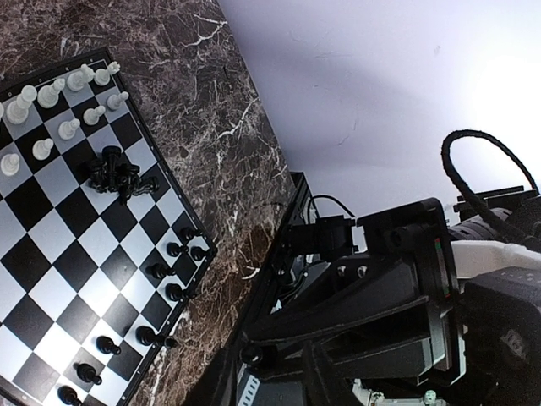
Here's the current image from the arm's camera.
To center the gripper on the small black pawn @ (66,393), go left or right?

left

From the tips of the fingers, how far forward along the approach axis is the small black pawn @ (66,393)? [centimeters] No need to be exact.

about 2 centimeters

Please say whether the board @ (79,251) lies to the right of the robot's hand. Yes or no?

no

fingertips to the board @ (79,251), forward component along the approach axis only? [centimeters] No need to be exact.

about 11 centimeters

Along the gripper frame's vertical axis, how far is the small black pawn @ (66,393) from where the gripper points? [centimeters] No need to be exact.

down: 11 centimeters

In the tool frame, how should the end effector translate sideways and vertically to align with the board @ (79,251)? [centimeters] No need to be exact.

left: 15 centimeters; down: 3 centimeters

